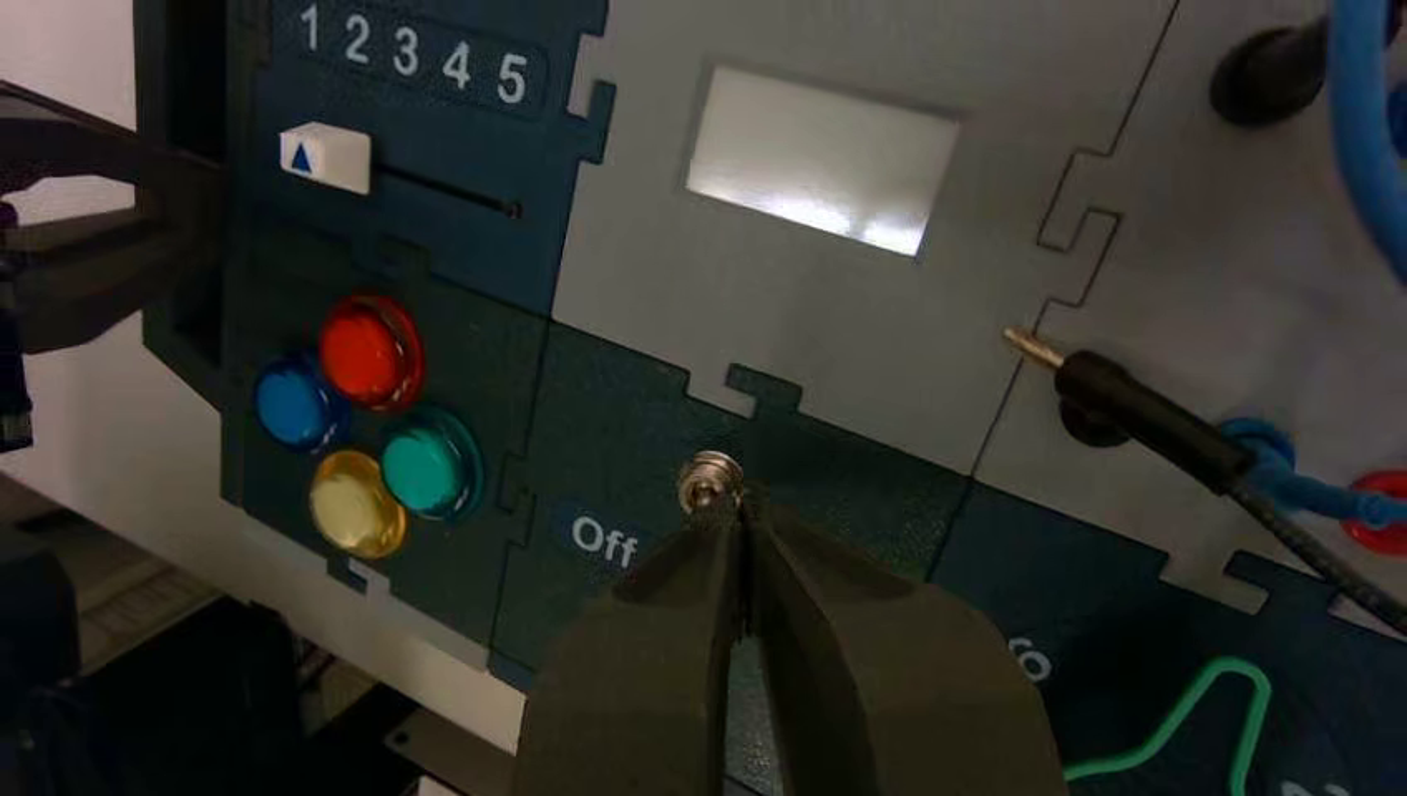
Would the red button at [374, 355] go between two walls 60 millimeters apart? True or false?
true

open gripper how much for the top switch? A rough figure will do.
14 millimeters

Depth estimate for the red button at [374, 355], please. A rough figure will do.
181 millimeters

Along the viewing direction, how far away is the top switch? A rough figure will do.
163 millimeters

